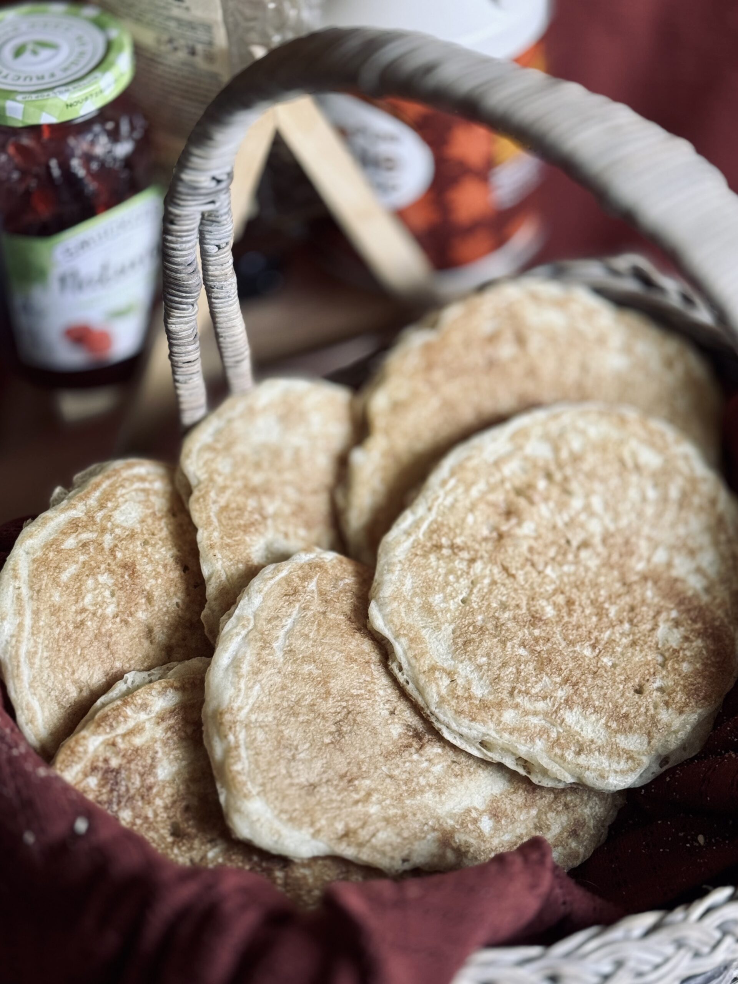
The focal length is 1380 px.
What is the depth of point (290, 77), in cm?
33.1
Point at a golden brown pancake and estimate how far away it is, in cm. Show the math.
Location: (356, 743)
Endpoints: (220, 642), (575, 864)
Size in pixels = √((575 - 220)² + (864 - 642)²) = 419 px
True size ≈ 10.5 cm
Distance = focal length · true size / size in pixels = 1380 · 10.5 / 419 = 34.6 cm
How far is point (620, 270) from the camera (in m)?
0.452
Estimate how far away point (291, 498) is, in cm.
39.8
